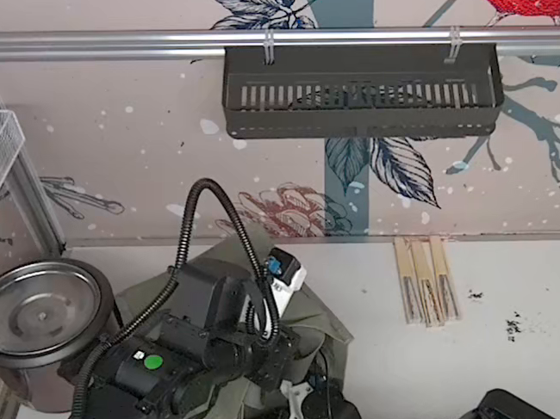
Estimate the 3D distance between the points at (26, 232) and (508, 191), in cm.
92.6
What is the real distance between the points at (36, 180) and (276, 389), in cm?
74.4
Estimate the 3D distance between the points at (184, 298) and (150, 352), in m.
0.059
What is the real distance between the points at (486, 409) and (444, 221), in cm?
68.7
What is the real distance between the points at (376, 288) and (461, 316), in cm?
16.0
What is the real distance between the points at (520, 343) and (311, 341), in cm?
48.5
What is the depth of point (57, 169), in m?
1.152
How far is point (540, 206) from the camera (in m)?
1.235
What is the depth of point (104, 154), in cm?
111.8
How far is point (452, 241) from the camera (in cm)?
123.8
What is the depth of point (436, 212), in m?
1.238
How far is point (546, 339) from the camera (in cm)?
108.4
